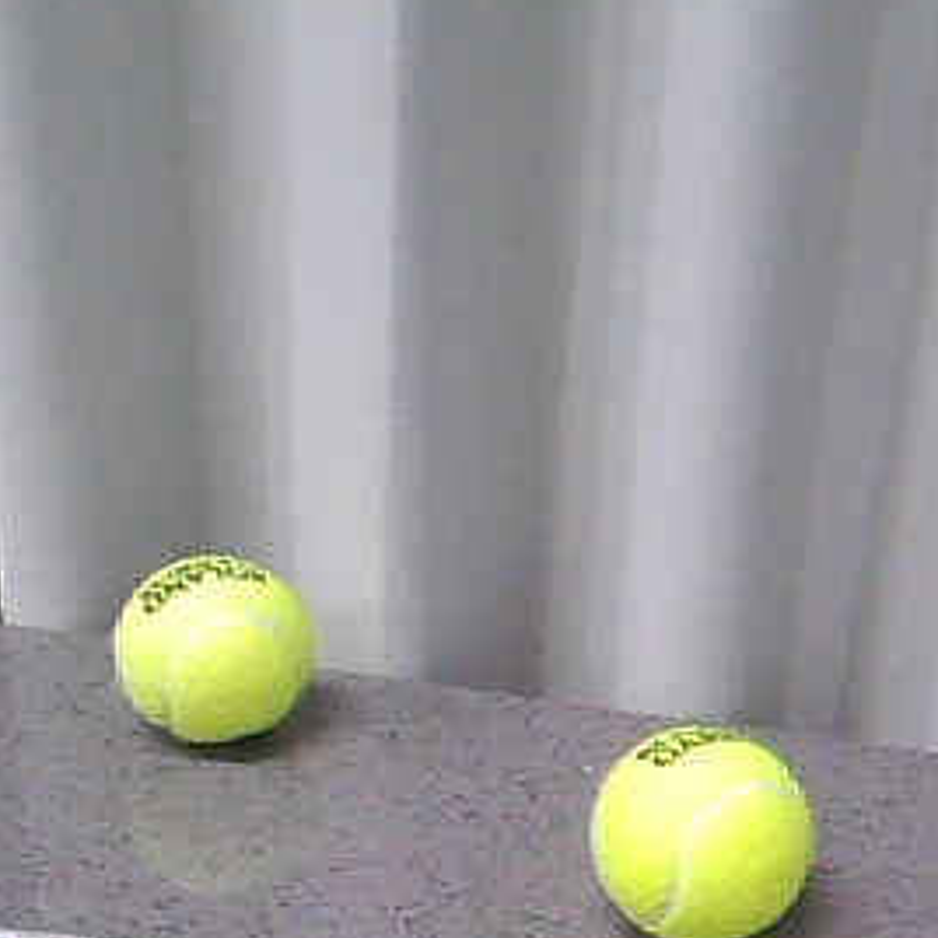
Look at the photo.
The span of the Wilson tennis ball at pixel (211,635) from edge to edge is 6.7cm.
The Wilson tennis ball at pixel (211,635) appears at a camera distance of 58.8cm.
